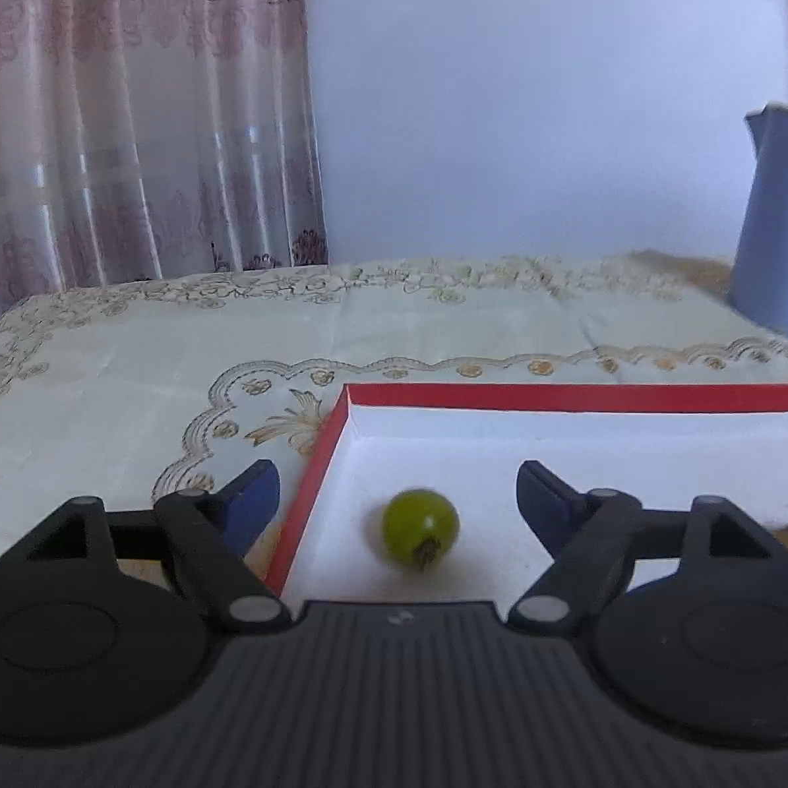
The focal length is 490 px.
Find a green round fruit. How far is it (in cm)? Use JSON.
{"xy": [422, 524], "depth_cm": 18.7}
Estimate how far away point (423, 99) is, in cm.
102.7
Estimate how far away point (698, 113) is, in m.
0.799
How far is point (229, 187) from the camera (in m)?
1.042
